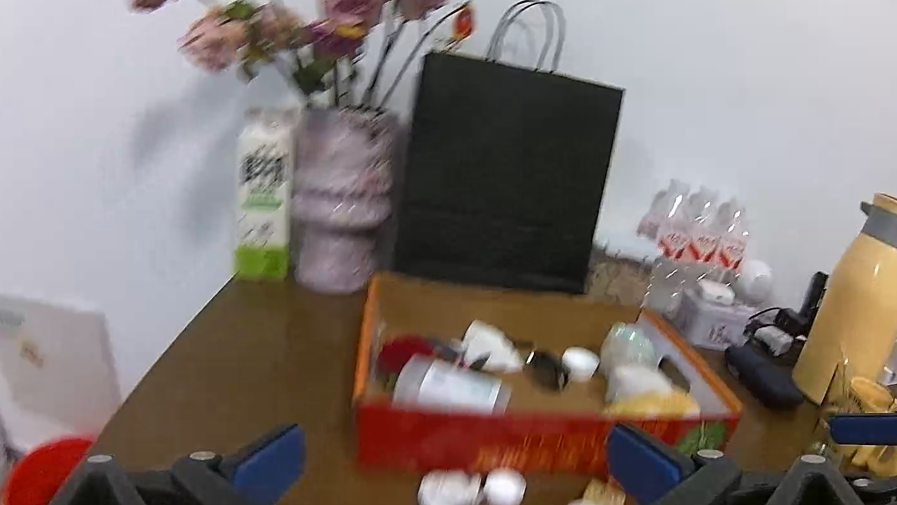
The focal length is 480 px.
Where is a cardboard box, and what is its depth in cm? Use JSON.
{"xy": [548, 430], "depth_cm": 33.1}
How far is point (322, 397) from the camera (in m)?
0.413
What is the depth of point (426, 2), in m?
0.420
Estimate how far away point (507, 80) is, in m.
0.524
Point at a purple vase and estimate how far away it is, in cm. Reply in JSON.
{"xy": [342, 148], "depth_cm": 53.1}
